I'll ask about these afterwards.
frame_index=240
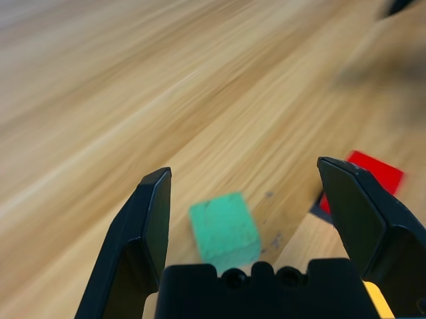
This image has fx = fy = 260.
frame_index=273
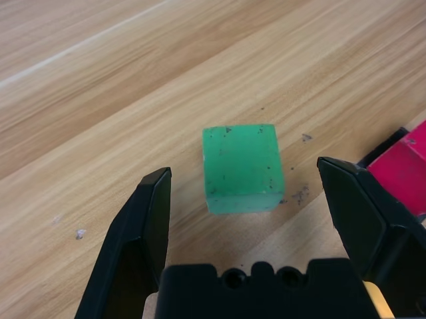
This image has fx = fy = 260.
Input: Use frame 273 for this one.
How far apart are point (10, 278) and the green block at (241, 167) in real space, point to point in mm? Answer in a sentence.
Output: My estimate is 150 millimetres.
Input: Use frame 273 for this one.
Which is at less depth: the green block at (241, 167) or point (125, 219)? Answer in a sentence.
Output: Point (125, 219) is closer to the camera.
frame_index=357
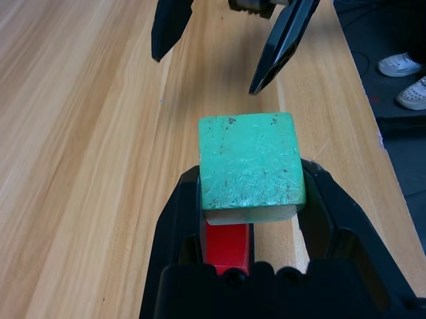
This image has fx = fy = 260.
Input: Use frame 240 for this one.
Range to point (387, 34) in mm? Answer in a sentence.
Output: The depth is 389 millimetres.
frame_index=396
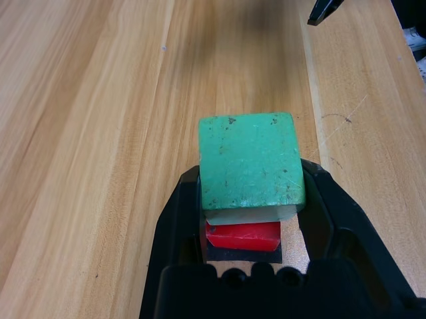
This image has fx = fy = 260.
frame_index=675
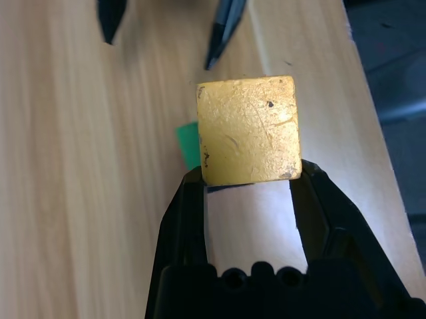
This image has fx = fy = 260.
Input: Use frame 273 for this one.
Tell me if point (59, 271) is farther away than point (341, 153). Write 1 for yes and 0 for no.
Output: 0
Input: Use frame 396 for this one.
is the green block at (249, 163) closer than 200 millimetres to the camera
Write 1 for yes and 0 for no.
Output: 1
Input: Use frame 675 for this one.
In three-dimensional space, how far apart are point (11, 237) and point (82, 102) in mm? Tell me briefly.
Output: 154 millimetres or so.
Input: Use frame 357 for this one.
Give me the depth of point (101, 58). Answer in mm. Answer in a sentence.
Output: That's 390 millimetres.
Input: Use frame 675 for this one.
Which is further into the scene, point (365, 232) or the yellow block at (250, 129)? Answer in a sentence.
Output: The yellow block at (250, 129) lies farther out.
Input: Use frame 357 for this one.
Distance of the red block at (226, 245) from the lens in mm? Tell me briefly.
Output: Roughly 179 millimetres.
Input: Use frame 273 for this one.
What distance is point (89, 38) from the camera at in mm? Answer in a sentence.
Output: It's about 234 millimetres away.
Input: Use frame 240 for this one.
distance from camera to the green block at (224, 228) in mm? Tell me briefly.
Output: Approximately 173 millimetres.
